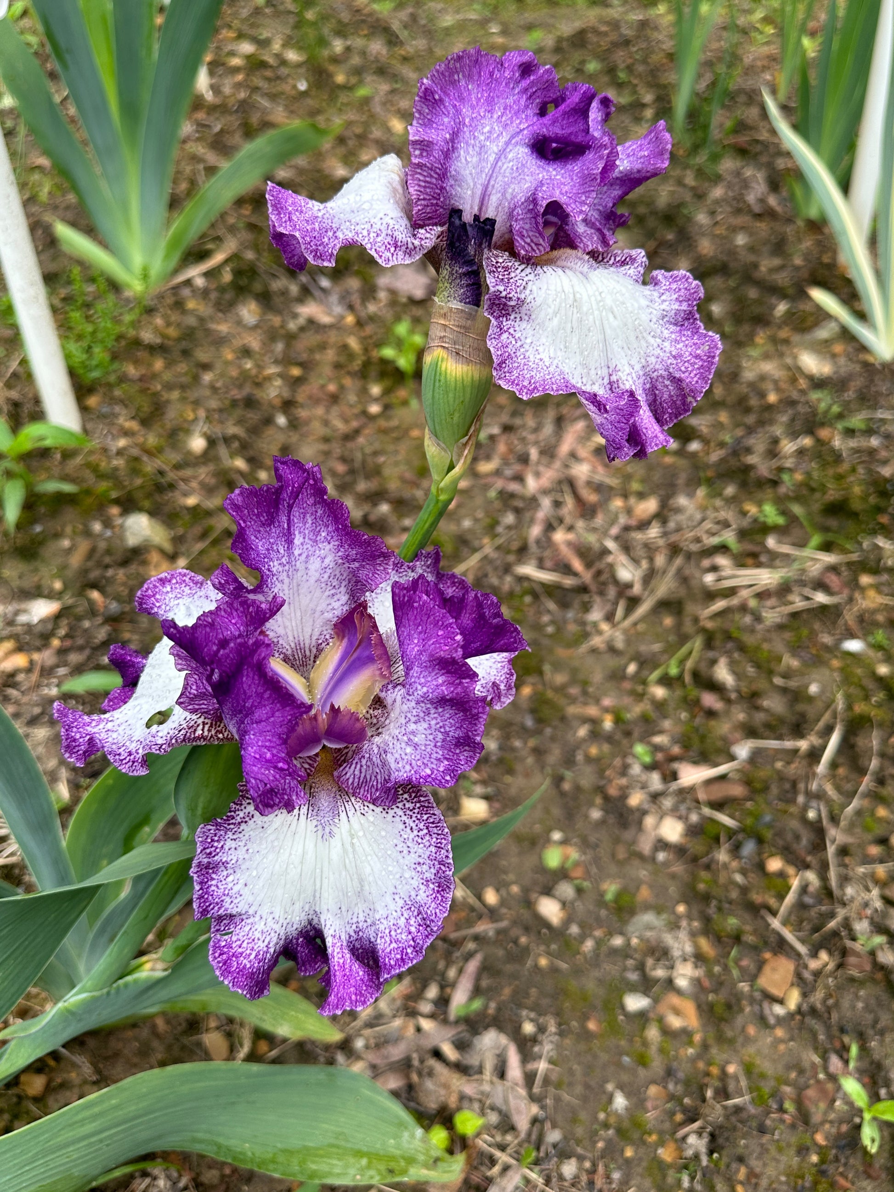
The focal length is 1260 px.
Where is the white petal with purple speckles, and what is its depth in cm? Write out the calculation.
Pixel: (323, 890)
Endpoints: (197, 910), (452, 872)
Span in the image = √((452 - 197)² + (910 - 872)²) = 258 px
True span ≈ 6.9 cm
Distance = focal length × true span / span in the image = 1260 × 6.9 / 258 = 33.7 cm
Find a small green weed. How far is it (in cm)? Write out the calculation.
Pixel: (94, 327)
Endpoints: (88, 384), (99, 273)
Span in the image = √((99 - 88)² + (384 - 273)²) = 112 px
True span ≈ 6.0 cm
Distance = focal length × true span / span in the image = 1260 × 6.0 / 112 = 67.5 cm
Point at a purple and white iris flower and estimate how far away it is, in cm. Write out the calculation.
Pixel: (317, 736)
Endpoints: (293, 459), (331, 1012)
Span in the image = √((331 - 293)² + (1012 - 459)²) = 554 px
True span ≈ 14.9 cm
Distance = focal length × true span / span in the image = 1260 × 14.9 / 554 = 33.9 cm
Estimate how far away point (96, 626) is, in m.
0.58
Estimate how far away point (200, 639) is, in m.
0.32
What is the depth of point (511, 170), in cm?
35.3
